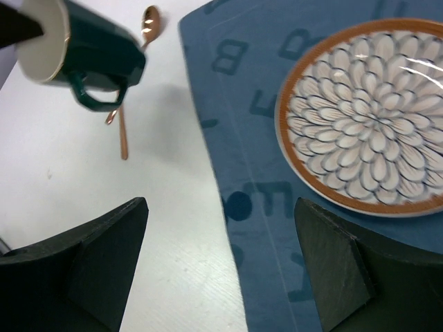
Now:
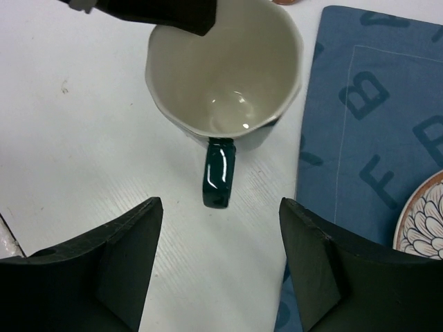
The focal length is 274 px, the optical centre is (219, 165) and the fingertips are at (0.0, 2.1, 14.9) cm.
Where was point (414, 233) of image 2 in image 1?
[313, 128]
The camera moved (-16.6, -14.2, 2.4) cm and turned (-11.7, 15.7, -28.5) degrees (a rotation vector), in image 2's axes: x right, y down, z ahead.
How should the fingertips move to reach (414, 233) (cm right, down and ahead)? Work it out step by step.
In image 1: (313, 128)
Lens distortion: small
Corrected for the turn = (313, 128) rotated by (11.7, -15.7, 28.5) degrees = (258, 106)
Parallax in x = 258 - 414 = -156 px
Pixels from centre = 258 - 219 = 39 px
Depth = (focal length · move right - pixels from centre · move ahead) / parallax = (274 · (-16.6) - 39 · 2.4) / (-156) = (-4548.4 - 93.6) / (-156) = -4642 / (-156) = 29.8 cm
Right of the camera ≈ 21.6 cm
Down from the camera ≈ 7.5 cm
Offset = (right, down, depth) - fingertips = (21.6, 7.5, 29.8) - (0.0, 2.1, 14.9) = (21.6, 5.4, 14.9) cm
Between the fingers? no
